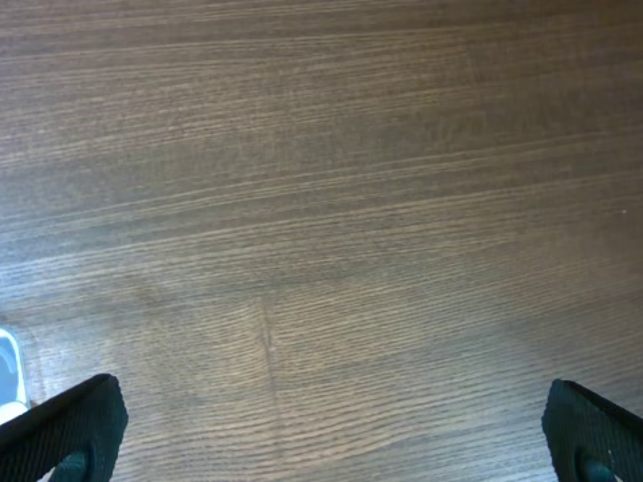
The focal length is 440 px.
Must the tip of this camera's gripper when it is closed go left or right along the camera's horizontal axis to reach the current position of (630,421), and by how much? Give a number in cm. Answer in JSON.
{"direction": "right", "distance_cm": 4.9}

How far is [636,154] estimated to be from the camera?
0.293 metres

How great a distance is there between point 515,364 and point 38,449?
259mm

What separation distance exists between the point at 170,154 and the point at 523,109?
9.28 inches

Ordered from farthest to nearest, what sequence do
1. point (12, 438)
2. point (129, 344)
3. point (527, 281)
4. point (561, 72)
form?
point (561, 72), point (527, 281), point (129, 344), point (12, 438)

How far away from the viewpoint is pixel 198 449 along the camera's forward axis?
0.246 m

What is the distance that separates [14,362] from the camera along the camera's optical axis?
24.4 cm

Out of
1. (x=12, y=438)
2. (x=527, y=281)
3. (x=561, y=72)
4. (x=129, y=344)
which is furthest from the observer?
(x=561, y=72)

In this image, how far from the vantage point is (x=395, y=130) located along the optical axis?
28.4 centimetres

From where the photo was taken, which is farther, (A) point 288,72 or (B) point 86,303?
(A) point 288,72

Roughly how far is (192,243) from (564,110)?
265 mm

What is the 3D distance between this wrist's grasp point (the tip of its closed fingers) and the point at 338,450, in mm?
178

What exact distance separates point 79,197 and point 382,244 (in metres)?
0.186

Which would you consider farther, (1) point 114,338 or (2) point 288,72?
(2) point 288,72

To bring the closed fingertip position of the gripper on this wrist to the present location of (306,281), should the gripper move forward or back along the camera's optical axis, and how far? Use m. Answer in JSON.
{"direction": "forward", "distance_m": 0.169}

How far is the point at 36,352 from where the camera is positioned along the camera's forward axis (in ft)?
0.815

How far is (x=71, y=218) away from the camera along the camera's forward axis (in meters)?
0.261

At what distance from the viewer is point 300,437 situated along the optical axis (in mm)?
250

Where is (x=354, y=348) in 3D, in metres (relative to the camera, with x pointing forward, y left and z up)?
(0.260, -0.020, -0.064)

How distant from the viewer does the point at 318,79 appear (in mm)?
286

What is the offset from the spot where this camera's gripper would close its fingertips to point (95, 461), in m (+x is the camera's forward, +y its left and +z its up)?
(-0.009, 0.047, -0.009)

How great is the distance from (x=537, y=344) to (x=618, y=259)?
0.268 feet

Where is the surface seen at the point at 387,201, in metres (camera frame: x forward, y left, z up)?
(0.276, -0.042, 0.025)

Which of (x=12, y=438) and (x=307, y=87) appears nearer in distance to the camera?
(x=12, y=438)

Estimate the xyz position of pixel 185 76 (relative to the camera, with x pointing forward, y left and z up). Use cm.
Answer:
(28.0, 8.7, 10.6)

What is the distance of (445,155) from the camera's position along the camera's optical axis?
28.3 centimetres

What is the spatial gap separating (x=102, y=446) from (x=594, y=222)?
0.303 metres
